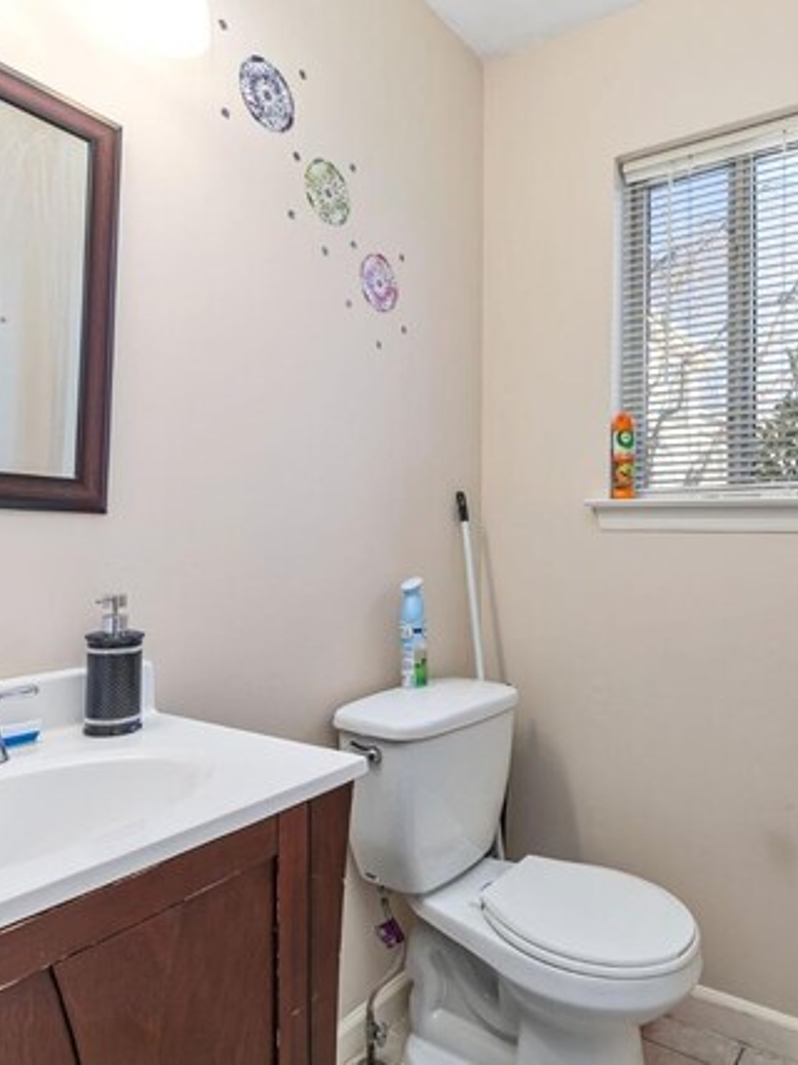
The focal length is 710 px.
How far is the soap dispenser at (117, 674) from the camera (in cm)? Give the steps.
Opposite edges: (115, 594), (113, 736)
Real size ~ 19.9 cm
Apparent size = sqrt((115 - 113)**2 + (736 - 594)**2) = 142 px
Depth = focal length * real size / apparent size = 710 * 19.9 / 142 = 99.5 cm
